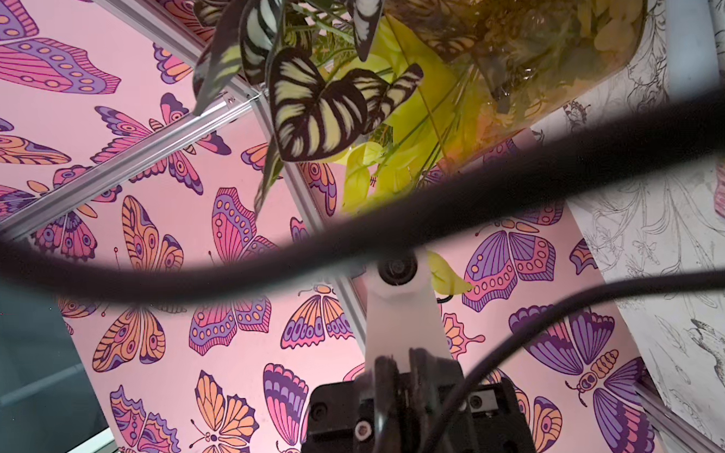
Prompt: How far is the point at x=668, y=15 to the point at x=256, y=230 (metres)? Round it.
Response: 0.67

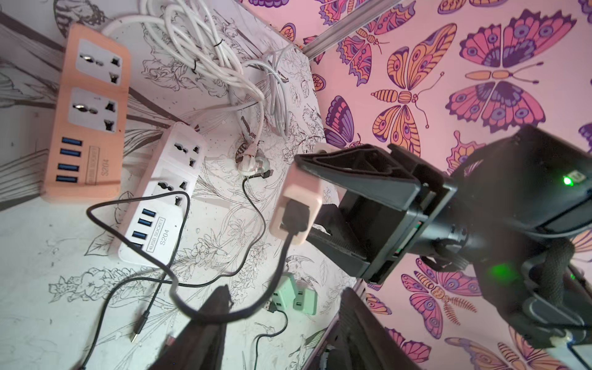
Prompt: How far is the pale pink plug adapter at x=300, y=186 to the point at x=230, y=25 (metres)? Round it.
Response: 0.44

